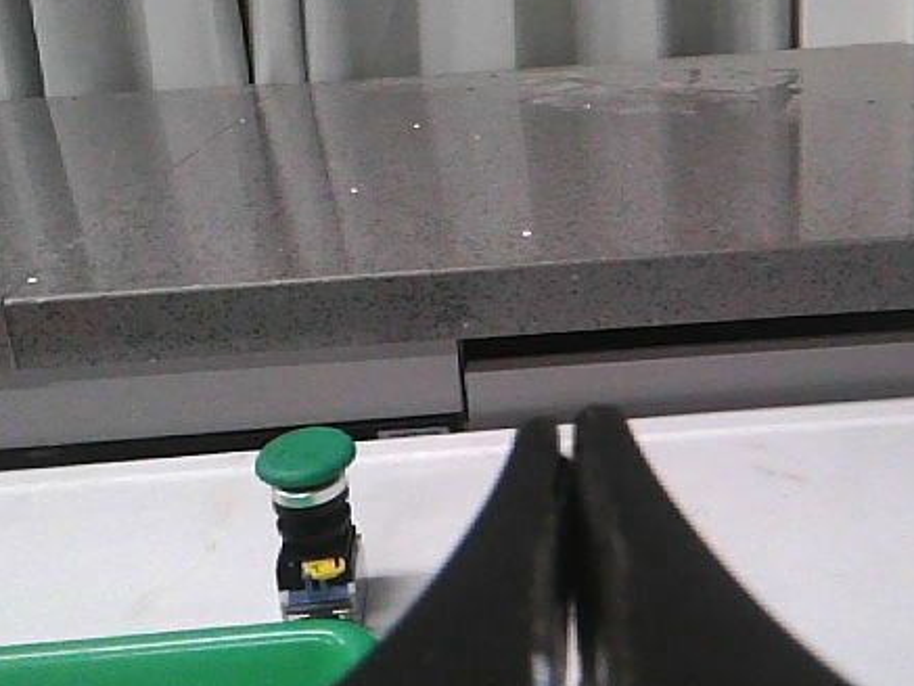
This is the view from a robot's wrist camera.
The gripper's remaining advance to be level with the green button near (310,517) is 9.1 inches.
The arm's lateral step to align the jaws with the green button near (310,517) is 4.0 inches left.
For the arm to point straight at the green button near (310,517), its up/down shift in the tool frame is 7.1 inches down.
